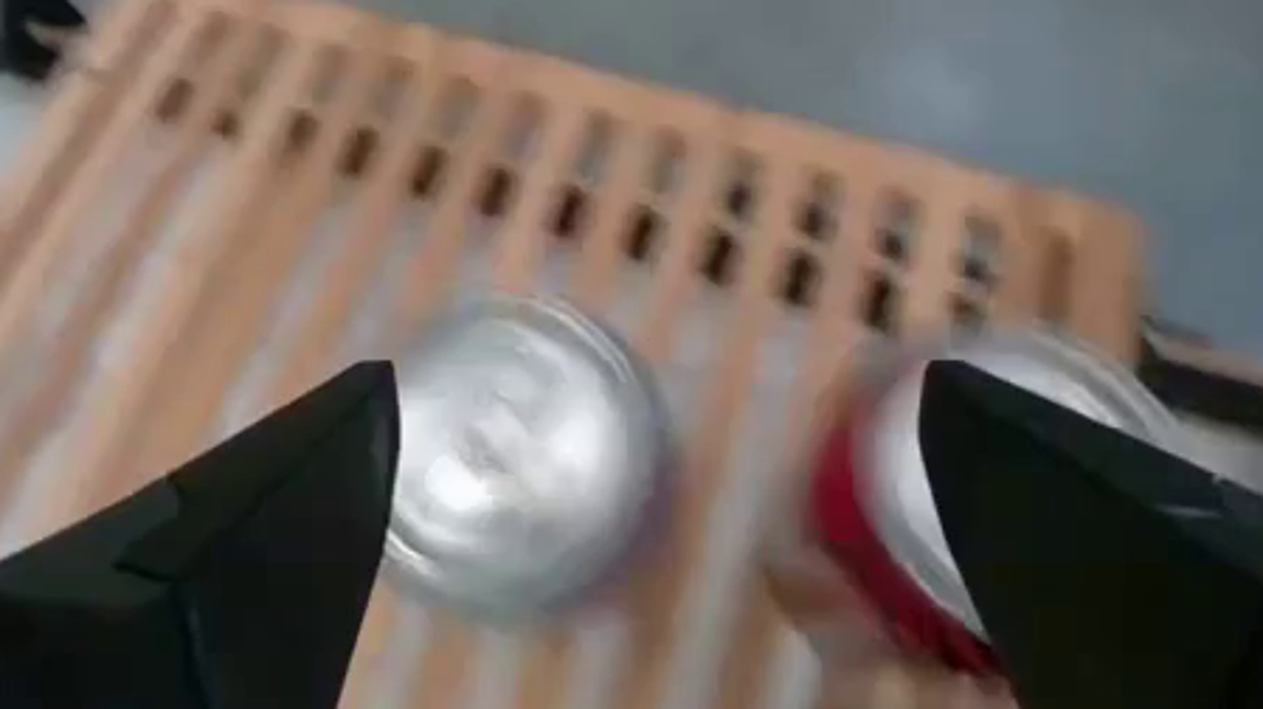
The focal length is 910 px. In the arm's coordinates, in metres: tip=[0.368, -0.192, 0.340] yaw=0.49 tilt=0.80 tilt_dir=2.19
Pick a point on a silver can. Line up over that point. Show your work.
Silver can: at (521, 490)
Going straight down, the gripper lands at: (694, 577)
Error right in the image ≈ -0.028 m
Error up in the image ≈ 0.003 m
Image right, in the arm's axes = (cos(yaw), sin(yaw)) = (cos(0.49), sin(0.49)) = (0.882, 0.471)
Image up, in the arm's axes = (-sin(yaw), cos(yaw)) = (-0.471, 0.882)
Move = error right × image right + error up × image up = -0.028 × (0.882, 0.471) + 0.003 × (-0.471, 0.882) = (-0.026, -0.011) m
Goal = tip + move = (0.368, -0.192) + (-0.026, -0.011) = (0.342, -0.203) m
Distance to move = √((-0.026)² + (-0.011)²) = 0.028 m
Lined up already (within 0.02 m)? 0.028 ≥ 0.02, so no
